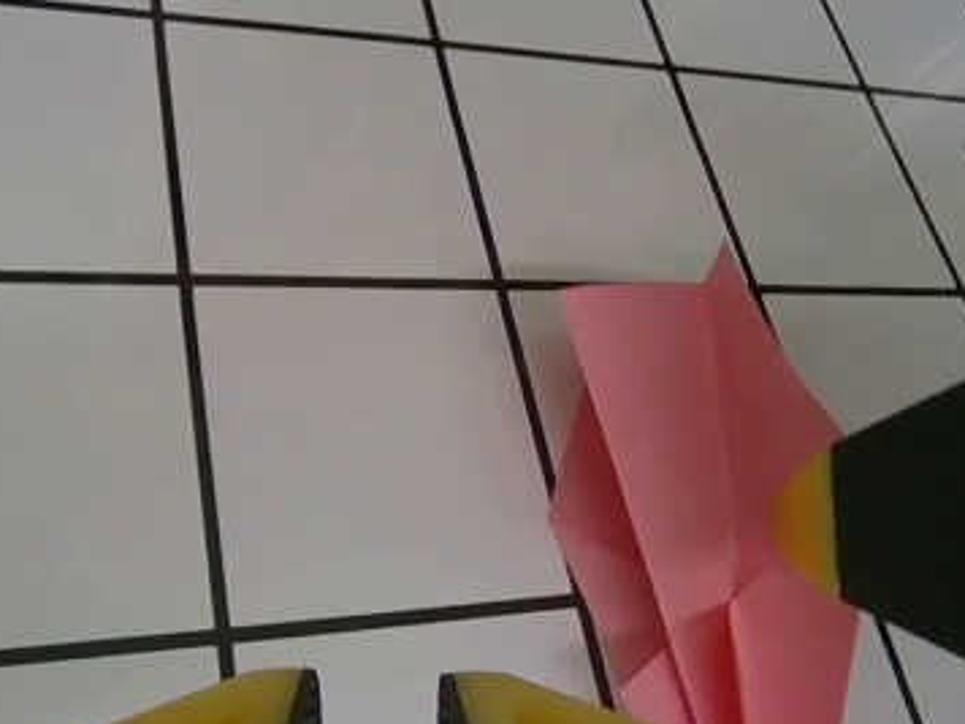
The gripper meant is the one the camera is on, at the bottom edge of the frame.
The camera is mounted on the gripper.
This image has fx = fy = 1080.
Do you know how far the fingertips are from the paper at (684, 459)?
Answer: Distance is 8.9 inches.
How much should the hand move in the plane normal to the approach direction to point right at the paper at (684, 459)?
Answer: Move 3.4 inches right and 3.7 inches down.
